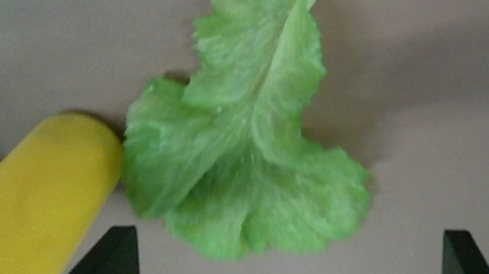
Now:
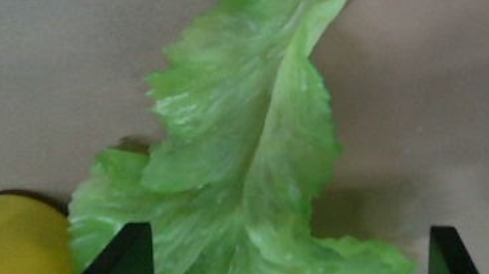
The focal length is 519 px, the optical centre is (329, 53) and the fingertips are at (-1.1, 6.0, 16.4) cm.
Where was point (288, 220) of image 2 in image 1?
[285, 128]
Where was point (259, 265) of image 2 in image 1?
[258, 174]
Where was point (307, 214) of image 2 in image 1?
[300, 122]
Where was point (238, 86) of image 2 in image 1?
[256, 33]
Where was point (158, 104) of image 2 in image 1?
[199, 43]
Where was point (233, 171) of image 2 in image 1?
[247, 95]
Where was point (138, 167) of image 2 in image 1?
[179, 89]
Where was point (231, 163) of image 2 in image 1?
[246, 89]
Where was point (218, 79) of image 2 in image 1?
[243, 26]
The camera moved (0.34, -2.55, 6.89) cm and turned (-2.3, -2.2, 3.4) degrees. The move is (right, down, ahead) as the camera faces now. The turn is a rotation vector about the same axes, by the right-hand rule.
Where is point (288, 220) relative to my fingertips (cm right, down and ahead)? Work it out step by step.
Match in image 1: (285, 128)
Lens distortion: small
Corrected for the turn = (285, 128) rotated by (2.3, 2.2, -3.4) degrees = (309, 109)
Parallax in y = 109 - 220 = -111 px
Pixels from centre = 109 - 53 = 56 px
Depth = (focal length * move down - pixels from centre * move ahead) / parallax = (519 * (-2.55) - 56 * 6.89) / (-111) = (-1323.45 - 385.84) / (-111) = -1709.29 / (-111) = 15.4 cm
Right of the camera = (x - centre x) * depth / focal length = (288 - 329) * 15.4 / 519 = -1.2 cm
Down from the camera = (y - centre y) * depth / focal length = (220 - 53) * 15.4 / 519 = 5.0 cm
Offset = (right, down, depth) - fingertips = (-1.2, 5.0, 15.4) - (-1.1, 6.0, 16.4) = (-0.1, -1.0, -1.0) cm
Would closing now pinch that exact spot? maybe
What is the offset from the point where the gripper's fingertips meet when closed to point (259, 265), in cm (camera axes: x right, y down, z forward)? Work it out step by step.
Match in image 1: (258, 174)
Lens distortion: small
Corrected for the turn = (258, 174) rotated by (2.3, 2.2, -3.4) degrees = (285, 155)
Parallax in y = 155 - 265 = -110 px
Pixels from centre = 155 - 53 = 102 px
Depth = (focal length * move down - pixels from centre * move ahead) / parallax = (519 * (-2.55) - 102 * 6.89) / (-110) = (-1323.45 - 702.78) / (-110) = -2026.23 / (-110) = 18.4 cm
Right of the camera = (x - centre x) * depth / focal length = (259 - 329) * 18.4 / 519 = -2.5 cm
Down from the camera = (y - centre y) * depth / focal length = (265 - 53) * 18.4 / 519 = 7.5 cm
Offset = (right, down, depth) - fingertips = (-2.5, 7.5, 18.4) - (-1.1, 6.0, 16.4) = (-1.4, 1.5, 2.0) cm
Would closing now pinch that exact spot? no
